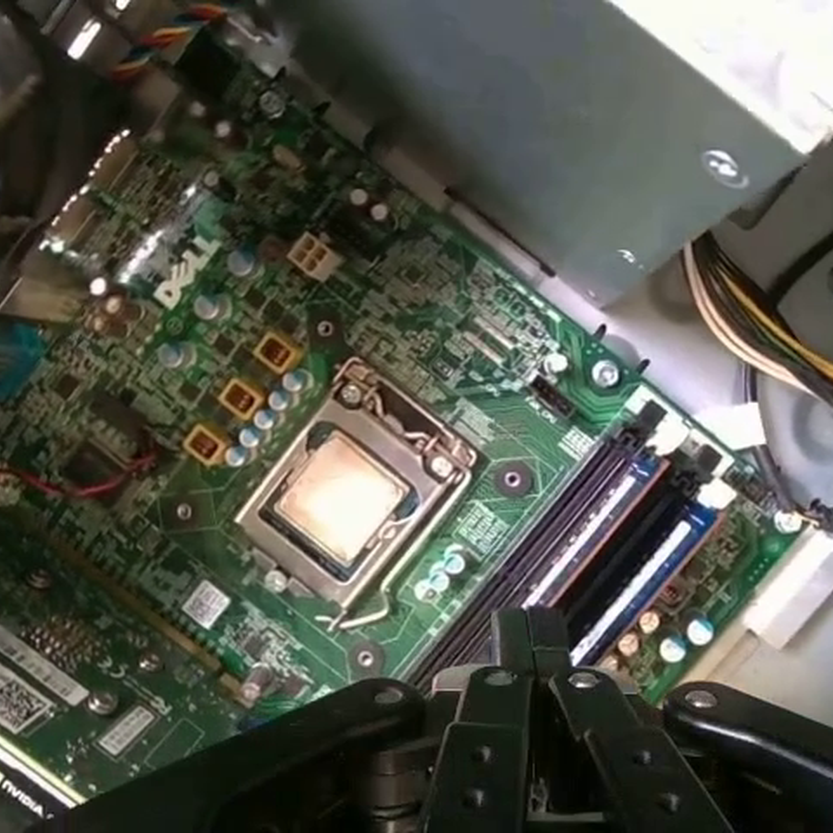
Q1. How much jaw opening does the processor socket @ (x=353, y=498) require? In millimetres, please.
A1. 51 millimetres

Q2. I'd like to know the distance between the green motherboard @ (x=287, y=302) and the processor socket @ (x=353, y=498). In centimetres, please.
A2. 6.5 centimetres

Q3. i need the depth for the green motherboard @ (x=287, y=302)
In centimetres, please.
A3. 21.4 centimetres

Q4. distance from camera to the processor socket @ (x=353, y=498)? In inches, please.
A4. 8.3 inches

